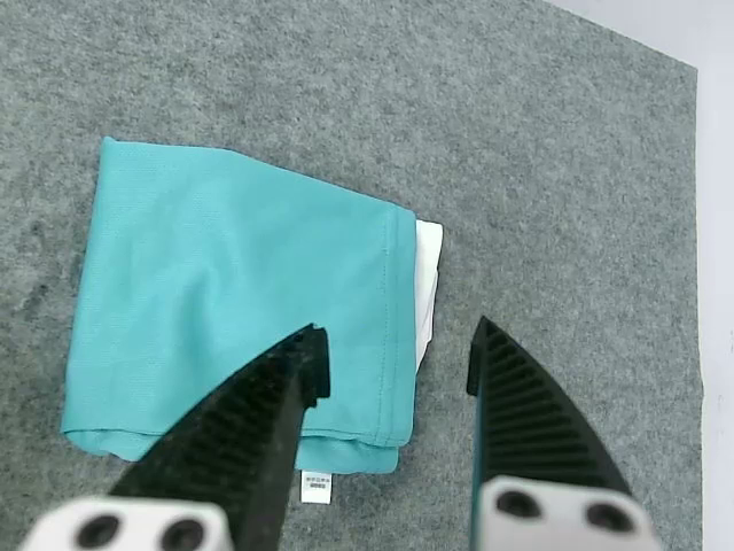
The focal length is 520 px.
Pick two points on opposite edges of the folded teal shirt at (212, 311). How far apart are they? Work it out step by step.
True size ≈ 19.0 cm
Endpoints: (79, 290), (427, 345)
Size in pixels = sqrt((427 - 79)^2 + (345 - 290)^2) = 352 px
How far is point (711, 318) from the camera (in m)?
0.43
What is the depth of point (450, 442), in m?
0.34
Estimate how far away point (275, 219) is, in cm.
26.6
